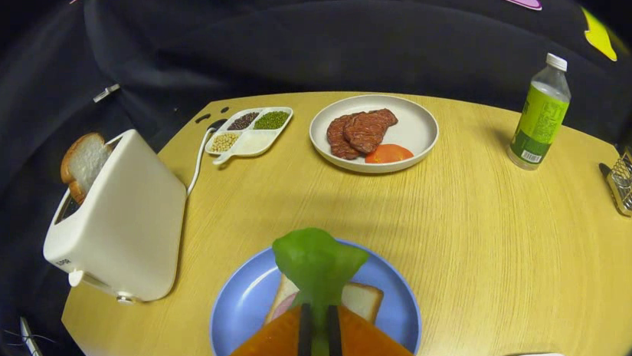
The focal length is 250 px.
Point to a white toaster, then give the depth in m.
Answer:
(129, 220), 0.215 m

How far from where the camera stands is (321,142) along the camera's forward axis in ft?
1.291

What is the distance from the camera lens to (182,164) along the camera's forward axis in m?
0.462

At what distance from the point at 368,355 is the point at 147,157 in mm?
346

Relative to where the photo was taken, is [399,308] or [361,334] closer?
[361,334]

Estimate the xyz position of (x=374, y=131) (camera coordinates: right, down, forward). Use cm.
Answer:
(8.7, -8.2, 36.6)

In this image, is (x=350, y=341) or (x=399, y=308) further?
(x=399, y=308)

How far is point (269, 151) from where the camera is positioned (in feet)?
1.397

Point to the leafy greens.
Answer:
[317, 262]

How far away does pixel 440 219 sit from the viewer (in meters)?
0.268

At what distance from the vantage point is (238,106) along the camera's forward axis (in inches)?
23.85

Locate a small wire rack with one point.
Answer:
[630,182]

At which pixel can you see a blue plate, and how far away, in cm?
(237,301), 21.8 cm

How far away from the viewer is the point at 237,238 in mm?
307

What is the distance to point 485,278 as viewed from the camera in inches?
7.88

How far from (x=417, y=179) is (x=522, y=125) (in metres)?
0.194

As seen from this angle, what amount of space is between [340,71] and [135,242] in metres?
0.553

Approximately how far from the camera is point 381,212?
0.295m

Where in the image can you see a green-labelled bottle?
(541, 113)

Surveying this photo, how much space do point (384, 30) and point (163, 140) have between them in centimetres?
84.4

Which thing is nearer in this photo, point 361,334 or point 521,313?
point 361,334

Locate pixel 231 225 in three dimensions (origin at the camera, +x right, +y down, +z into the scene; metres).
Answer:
(-0.116, 0.071, 0.325)
